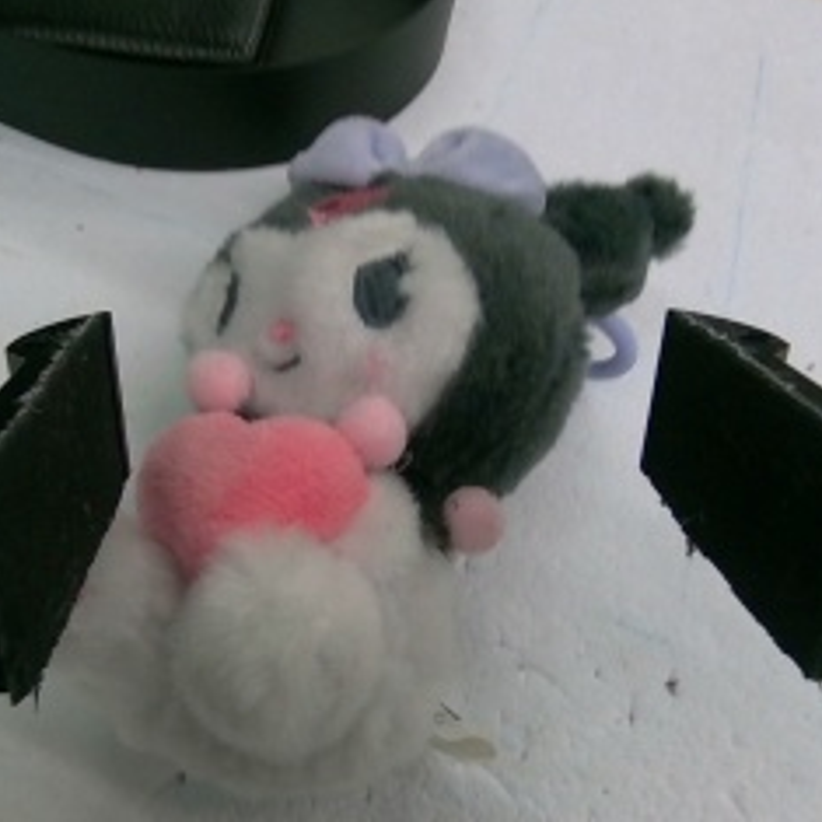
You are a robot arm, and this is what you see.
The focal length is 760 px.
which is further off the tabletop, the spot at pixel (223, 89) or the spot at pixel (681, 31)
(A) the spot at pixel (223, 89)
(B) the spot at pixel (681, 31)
A
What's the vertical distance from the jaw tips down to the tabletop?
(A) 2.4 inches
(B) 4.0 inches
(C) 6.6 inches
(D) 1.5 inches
D
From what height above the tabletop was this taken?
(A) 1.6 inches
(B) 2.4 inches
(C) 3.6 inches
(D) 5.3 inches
D
